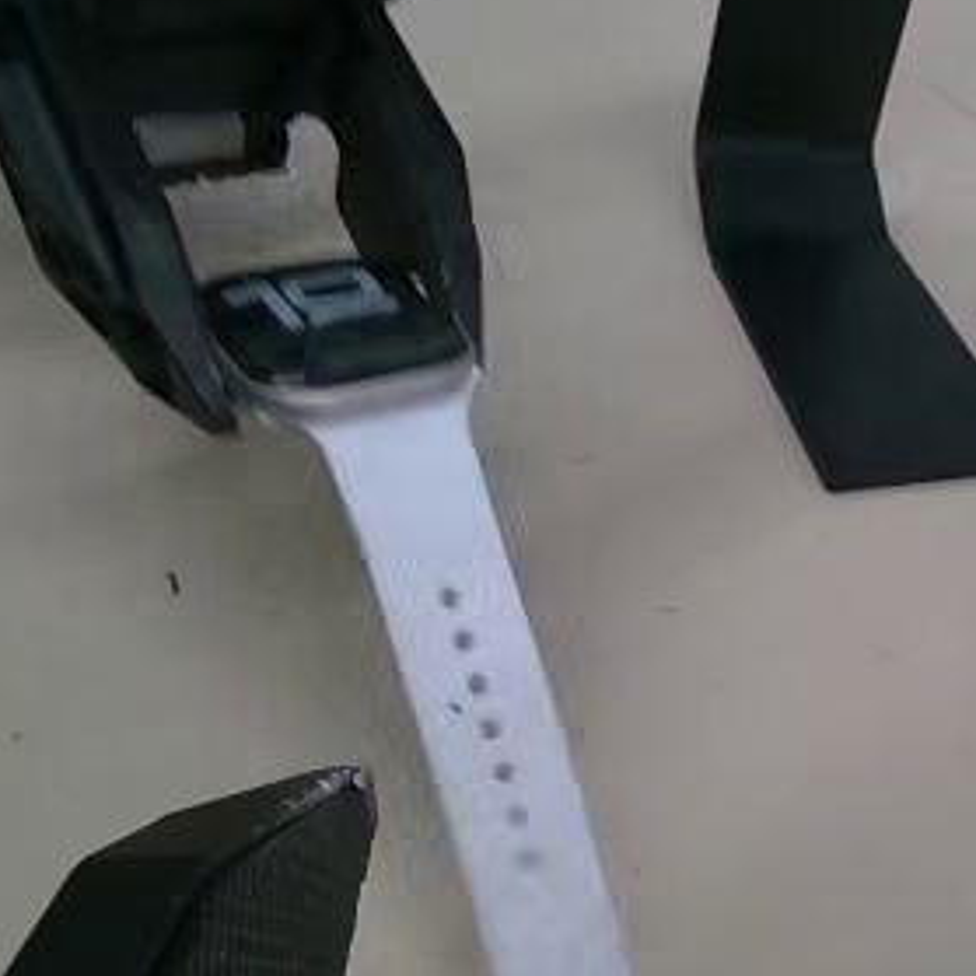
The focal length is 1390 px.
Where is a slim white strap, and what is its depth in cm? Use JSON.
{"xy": [404, 463], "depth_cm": 19.4}
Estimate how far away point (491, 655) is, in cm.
19.3
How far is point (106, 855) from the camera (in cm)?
8.1
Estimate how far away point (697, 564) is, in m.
0.278
